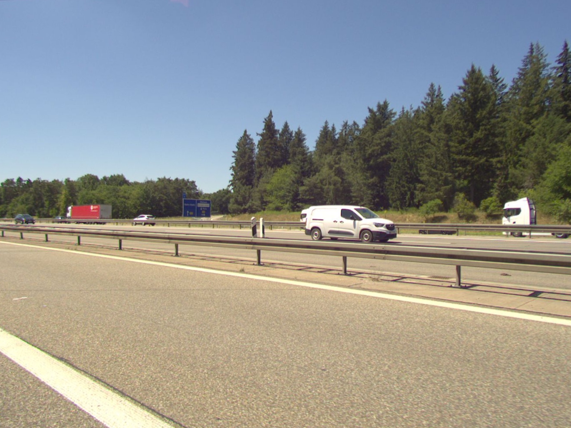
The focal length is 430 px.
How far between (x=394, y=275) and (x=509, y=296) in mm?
3328

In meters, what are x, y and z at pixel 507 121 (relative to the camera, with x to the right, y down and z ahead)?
(39.92, -16.19, 78.81)

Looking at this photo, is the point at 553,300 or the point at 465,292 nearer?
the point at 553,300

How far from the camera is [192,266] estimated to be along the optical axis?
42.6 feet

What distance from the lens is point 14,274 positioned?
1131cm

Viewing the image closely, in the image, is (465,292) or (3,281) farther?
(3,281)

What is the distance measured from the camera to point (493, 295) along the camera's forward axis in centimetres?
826

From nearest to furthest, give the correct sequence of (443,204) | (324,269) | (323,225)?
(324,269), (323,225), (443,204)

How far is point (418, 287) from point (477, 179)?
78.4m

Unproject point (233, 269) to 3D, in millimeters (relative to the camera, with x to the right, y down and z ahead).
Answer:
(-1491, 1551, 12367)

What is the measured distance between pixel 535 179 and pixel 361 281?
72.8 metres

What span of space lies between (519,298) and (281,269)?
6.45 m

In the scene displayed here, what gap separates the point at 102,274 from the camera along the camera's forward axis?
1148cm

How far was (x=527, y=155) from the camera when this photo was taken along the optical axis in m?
73.6

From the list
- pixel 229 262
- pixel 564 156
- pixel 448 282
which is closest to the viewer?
pixel 448 282

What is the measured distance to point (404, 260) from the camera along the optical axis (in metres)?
8.95

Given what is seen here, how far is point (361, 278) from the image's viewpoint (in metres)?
10.6

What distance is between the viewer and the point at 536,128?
75.9 metres

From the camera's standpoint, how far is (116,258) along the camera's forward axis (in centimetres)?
1557

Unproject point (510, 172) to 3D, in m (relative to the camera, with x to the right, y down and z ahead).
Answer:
(38.89, -7.08, 75.84)

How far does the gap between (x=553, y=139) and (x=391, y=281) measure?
248ft

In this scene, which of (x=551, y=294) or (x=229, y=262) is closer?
(x=551, y=294)

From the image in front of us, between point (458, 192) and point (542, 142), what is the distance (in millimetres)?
15348
